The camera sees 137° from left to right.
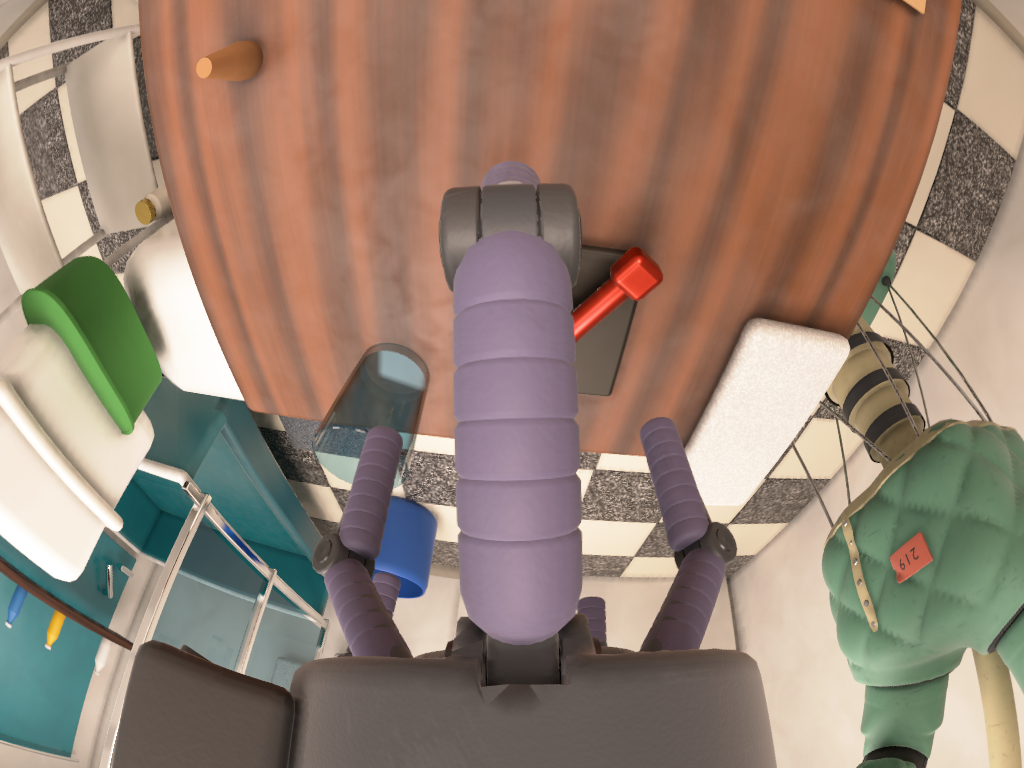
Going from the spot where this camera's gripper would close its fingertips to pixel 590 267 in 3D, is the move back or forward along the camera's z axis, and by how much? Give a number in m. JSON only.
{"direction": "forward", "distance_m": 0.115}

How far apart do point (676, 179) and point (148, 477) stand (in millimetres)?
2812

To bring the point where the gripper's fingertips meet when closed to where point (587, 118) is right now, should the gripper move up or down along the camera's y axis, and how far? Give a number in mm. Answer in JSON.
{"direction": "up", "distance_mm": 136}

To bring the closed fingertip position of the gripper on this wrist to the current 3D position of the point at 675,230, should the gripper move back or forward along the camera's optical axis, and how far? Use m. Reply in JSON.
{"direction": "forward", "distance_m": 0.100}

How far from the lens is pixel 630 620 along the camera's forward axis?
7.129 ft

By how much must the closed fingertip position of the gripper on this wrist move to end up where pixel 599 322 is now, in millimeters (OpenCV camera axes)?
(50, -33, 117)

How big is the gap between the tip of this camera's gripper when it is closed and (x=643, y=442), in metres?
0.05

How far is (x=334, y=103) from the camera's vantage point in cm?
19.2

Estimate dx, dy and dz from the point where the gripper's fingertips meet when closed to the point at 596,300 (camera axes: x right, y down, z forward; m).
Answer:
(0.046, -0.044, 0.107)

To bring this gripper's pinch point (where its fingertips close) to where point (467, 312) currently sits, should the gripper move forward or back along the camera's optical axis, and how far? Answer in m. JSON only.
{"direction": "back", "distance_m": 0.089}

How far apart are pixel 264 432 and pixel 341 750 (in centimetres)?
198.7

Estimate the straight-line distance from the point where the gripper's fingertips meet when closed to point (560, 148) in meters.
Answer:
0.15

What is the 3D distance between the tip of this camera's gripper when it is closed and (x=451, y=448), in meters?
1.52

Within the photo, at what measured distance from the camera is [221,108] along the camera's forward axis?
187 millimetres

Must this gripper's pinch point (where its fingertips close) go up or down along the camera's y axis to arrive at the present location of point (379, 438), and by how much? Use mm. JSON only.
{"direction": "down", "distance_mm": 23}

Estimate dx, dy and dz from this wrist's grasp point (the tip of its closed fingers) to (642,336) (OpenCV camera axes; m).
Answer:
(0.089, -0.029, 0.155)

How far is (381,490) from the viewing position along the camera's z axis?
130mm

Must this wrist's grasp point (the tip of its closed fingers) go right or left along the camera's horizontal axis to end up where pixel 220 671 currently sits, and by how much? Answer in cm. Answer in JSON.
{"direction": "left", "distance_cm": 3.7}

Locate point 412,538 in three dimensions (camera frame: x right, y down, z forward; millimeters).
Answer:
(-441, 685, 1777)

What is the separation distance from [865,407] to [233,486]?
2.25m
